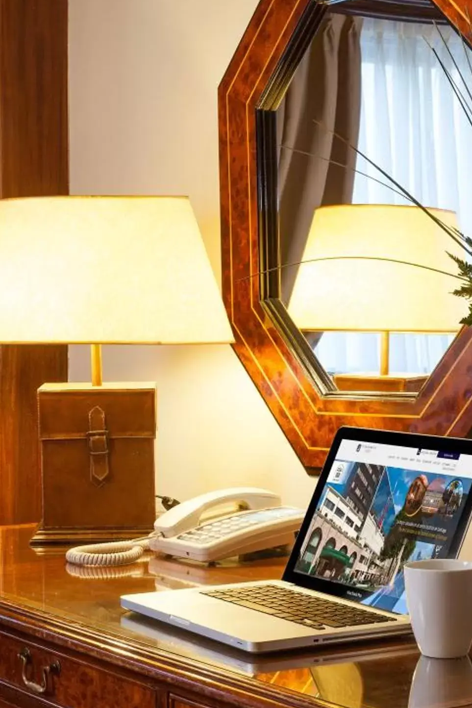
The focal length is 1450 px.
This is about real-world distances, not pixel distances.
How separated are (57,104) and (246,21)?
696mm

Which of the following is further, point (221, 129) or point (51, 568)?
point (221, 129)

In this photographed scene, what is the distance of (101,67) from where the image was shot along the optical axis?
332 centimetres

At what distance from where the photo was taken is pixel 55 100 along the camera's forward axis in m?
3.42

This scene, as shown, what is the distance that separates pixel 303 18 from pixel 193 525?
3.16 ft

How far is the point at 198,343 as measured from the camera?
9.07ft

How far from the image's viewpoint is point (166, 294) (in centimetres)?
261

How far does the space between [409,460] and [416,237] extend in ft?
1.74

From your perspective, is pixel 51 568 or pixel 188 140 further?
pixel 188 140

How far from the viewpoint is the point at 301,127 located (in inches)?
107

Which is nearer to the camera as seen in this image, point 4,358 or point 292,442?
point 292,442

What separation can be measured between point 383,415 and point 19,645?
794 millimetres

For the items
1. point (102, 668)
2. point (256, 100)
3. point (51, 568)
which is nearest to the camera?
point (102, 668)

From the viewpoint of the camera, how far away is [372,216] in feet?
8.34

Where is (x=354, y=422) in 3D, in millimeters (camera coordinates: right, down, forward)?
(212, 123, 2596)

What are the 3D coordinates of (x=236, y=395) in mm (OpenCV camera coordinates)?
(1, 85, 2923)

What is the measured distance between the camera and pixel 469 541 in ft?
7.94

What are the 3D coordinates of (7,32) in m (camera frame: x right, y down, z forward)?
(-0.52, -0.74, 3.34)

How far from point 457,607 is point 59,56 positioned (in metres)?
2.08

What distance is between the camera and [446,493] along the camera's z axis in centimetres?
197

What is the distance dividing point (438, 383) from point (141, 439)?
23.3 inches

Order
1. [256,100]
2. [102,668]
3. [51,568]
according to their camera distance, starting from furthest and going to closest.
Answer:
[256,100] → [51,568] → [102,668]

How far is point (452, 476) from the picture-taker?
1.98 meters
